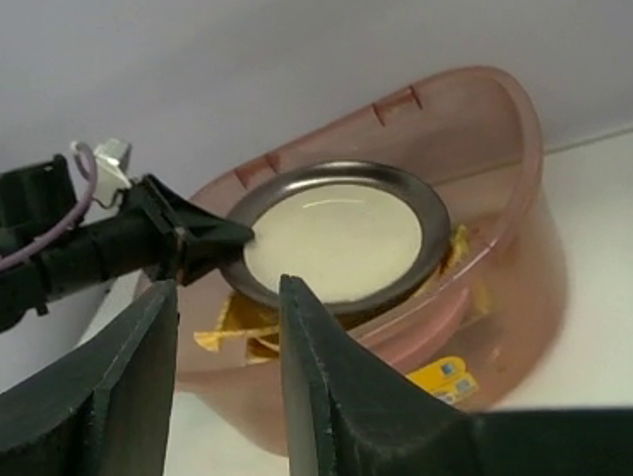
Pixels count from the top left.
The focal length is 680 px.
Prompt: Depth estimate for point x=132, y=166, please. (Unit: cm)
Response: Roughly 98.3 centimetres.

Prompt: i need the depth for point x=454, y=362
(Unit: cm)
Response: Roughly 50.2 centimetres.

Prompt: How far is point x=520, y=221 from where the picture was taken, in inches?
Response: Roughly 18.5 inches.

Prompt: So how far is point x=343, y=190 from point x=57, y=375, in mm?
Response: Roughly 624 millimetres.

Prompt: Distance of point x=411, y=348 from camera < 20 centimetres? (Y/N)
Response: N.

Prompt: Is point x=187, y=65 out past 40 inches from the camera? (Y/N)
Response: N.

